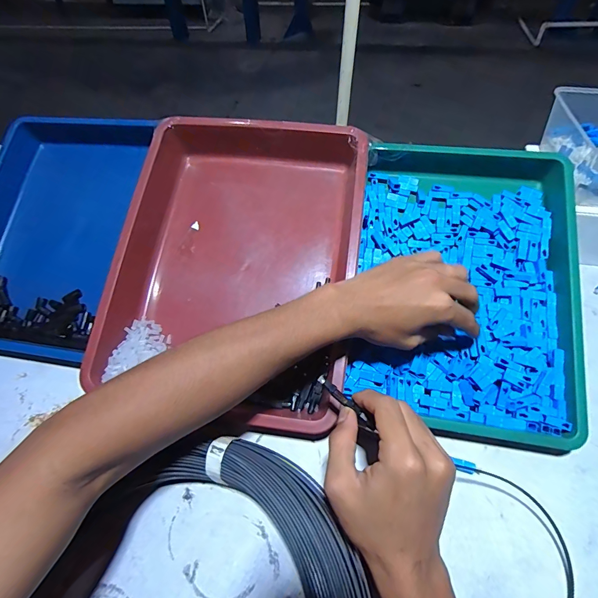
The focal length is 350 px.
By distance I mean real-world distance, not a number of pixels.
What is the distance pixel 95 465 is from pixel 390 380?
0.263 m

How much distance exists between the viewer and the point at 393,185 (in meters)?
0.430

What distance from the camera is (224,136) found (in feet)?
1.447

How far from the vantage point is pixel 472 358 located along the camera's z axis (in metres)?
0.364

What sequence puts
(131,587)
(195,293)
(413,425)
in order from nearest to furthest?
(413,425) → (131,587) → (195,293)

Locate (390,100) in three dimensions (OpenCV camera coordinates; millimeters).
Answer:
(628, -1367, 2403)

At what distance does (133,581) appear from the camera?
0.944ft

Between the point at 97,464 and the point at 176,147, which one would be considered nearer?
the point at 97,464

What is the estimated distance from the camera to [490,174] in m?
0.431

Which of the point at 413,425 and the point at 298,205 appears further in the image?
the point at 298,205

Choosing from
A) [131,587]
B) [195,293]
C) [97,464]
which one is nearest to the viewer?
[97,464]

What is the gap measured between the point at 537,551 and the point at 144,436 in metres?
0.335

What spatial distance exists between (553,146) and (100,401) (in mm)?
614

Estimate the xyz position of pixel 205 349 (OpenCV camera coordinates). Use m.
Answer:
(-0.070, 0.038, 0.260)

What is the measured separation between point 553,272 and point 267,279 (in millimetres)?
321

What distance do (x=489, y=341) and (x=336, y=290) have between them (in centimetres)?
18.3

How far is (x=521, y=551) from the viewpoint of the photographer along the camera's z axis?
0.969 ft

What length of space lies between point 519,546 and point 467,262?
0.896 feet

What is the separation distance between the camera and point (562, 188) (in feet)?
1.278

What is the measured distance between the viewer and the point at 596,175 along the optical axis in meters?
0.417

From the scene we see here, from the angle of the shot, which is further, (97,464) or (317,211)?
(317,211)

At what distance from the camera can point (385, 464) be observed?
0.749 ft

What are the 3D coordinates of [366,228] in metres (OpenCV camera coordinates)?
(0.081, -0.084, 0.415)
